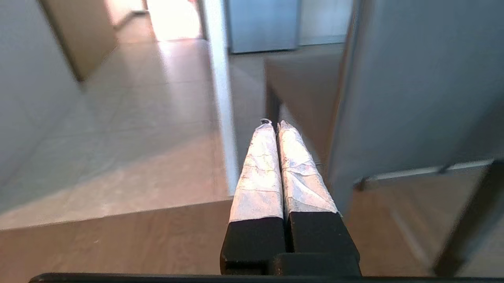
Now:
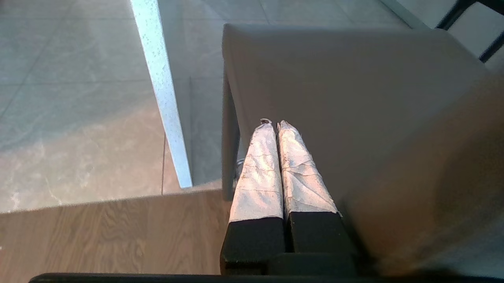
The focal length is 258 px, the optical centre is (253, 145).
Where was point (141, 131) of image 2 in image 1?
[195, 158]
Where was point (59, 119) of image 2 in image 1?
[132, 153]
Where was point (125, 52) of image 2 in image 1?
[177, 105]
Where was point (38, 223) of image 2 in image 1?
[123, 224]
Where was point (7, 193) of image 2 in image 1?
[99, 205]
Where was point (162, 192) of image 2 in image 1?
[215, 199]
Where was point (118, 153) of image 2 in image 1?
[178, 174]
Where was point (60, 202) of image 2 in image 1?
[137, 209]
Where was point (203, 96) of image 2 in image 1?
[241, 130]
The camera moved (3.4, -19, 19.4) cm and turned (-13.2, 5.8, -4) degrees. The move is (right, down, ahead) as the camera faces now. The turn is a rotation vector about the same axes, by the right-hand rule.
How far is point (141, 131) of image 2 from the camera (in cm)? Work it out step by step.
Same point in image 1: (195, 158)
Lens distortion: small
Corrected for the turn = (195, 158) rotated by (13.2, -5.8, 4) degrees = (167, 92)
Shift in y = 92 - 131 = -39 px
Pixels from centre = 92 - 145 = -53 px
Depth = (focal length * move down - pixels from centre * move ahead) / shift = (258 * (-19) - (-53) * 19.4) / (-39) = (-4902 - (-1028.2)) / (-39) = -3873.8 / (-39) = 99.3 cm
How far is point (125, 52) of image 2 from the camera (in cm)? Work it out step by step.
Same point in image 1: (177, 105)
Lens distortion: small
Corrected for the turn = (177, 105) rotated by (13.2, -5.8, 4) degrees = (147, 31)
Shift in x = 147 - 125 = 22 px
Pixels from centre = 147 - 253 = -106 px
Depth = (focal length * move right - pixels from centre * move ahead) / shift = (258 * 3.4 - (-106) * 19.4) / 22 = (877.2 - (-2056.4)) / 22 = 2933.6 / 22 = 133.3 cm
